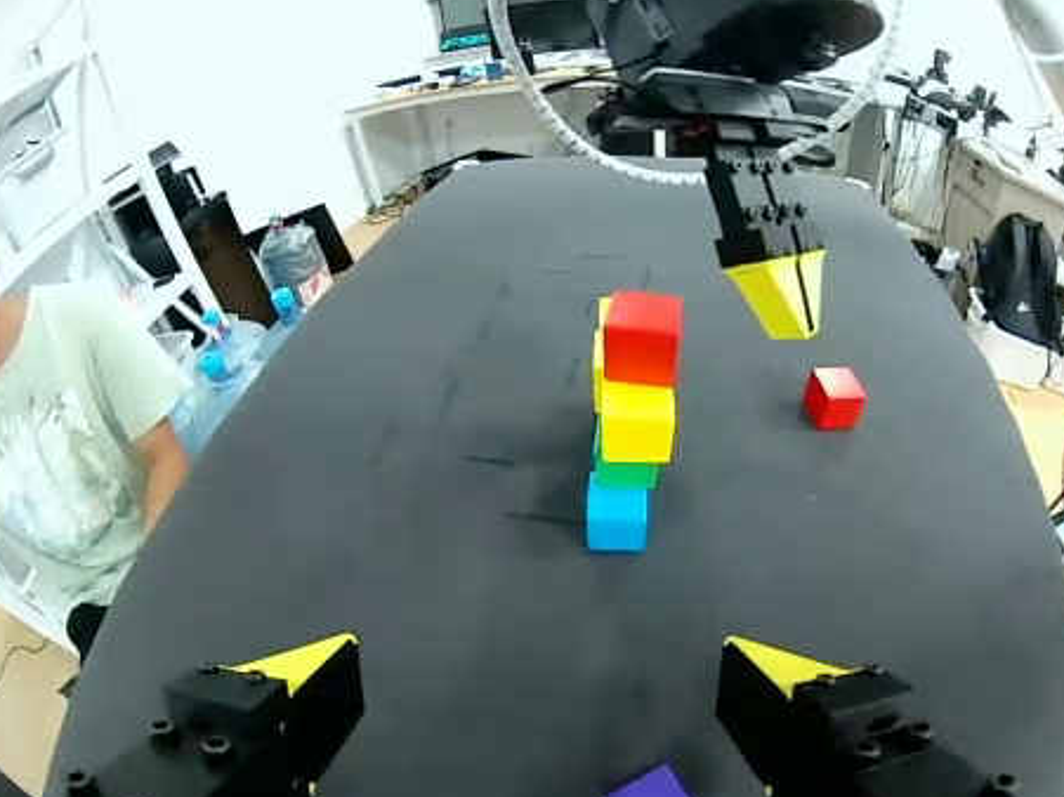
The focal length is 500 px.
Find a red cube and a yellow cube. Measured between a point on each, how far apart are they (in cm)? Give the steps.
Red cube: pixel (642, 328), depth ≈ 19.0 cm
Yellow cube: pixel (638, 416), depth ≈ 20.2 cm
Gap across the image ≈ 3.4 cm
Depth gap = 20.2 − 19.0 = 1.2 cm
Total distance = √(gap across the image² + depth gap²) = √(3.4² + 1.2²) = 3.6 cm
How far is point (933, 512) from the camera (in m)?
0.239
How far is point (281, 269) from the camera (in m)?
1.750
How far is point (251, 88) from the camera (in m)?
1.618
